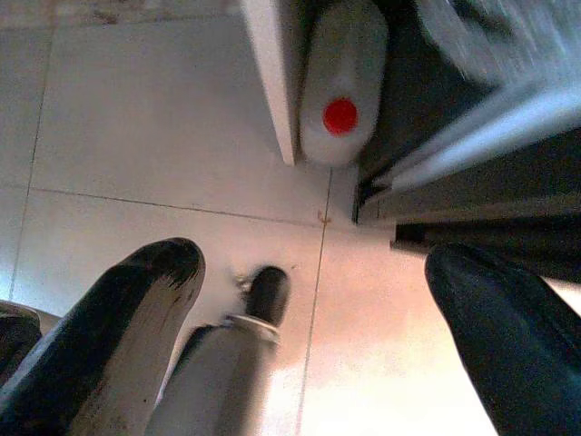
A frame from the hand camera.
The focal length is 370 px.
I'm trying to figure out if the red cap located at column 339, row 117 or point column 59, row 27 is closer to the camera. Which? The red cap located at column 339, row 117 is nearer.
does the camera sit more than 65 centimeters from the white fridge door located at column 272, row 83 no
